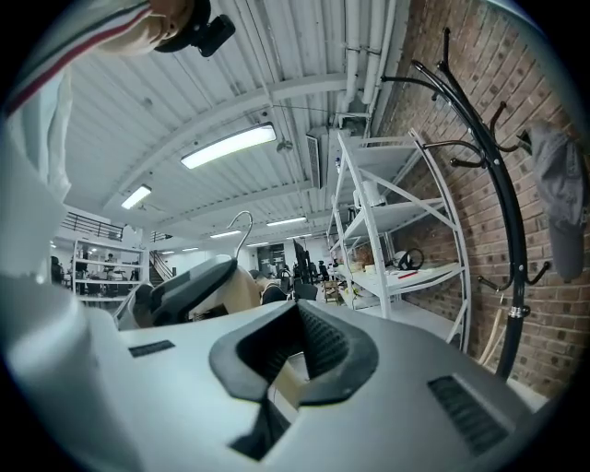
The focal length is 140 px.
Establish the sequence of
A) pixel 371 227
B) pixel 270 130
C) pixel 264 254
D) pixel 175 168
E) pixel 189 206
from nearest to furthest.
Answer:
pixel 371 227 < pixel 270 130 < pixel 175 168 < pixel 189 206 < pixel 264 254

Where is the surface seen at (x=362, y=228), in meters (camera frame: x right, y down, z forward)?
(0.536, -0.040, 1.051)

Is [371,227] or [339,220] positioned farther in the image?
[339,220]

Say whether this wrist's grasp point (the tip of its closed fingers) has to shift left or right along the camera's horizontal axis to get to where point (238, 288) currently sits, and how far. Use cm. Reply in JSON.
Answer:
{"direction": "left", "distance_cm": 5.9}

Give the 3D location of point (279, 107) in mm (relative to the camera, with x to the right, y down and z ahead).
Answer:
(-189, -1482, 1304)

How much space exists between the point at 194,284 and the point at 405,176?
165.2cm

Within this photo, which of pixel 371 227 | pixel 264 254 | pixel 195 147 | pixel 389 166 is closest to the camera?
pixel 371 227

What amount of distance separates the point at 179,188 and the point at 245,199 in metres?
1.51

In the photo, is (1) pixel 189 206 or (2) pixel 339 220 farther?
(1) pixel 189 206

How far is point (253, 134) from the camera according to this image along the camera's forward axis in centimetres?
124.5

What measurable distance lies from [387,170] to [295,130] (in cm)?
135.3

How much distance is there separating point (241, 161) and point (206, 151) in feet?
2.71

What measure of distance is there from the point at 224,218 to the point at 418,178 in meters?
4.57

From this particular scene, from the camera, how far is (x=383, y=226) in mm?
1220

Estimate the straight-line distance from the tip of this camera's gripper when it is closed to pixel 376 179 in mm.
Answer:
862

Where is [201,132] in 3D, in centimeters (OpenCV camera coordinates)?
(-123.1, -131.7, 137.2)

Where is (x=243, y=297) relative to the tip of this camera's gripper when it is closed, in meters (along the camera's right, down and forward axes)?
(-0.051, 0.019, 0.036)

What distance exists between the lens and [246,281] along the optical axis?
0.480ft

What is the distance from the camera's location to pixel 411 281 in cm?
58.6

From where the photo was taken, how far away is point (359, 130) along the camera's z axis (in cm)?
141.1

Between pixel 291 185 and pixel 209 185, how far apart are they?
177.1 centimetres

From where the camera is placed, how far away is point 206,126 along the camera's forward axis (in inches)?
46.18

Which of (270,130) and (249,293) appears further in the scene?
(270,130)

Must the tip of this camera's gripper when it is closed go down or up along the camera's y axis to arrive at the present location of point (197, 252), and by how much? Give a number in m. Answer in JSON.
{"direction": "down", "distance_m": 0.687}

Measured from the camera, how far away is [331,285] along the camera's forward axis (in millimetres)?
3115

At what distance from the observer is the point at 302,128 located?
1.67 metres

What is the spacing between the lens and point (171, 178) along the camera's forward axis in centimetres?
201.9
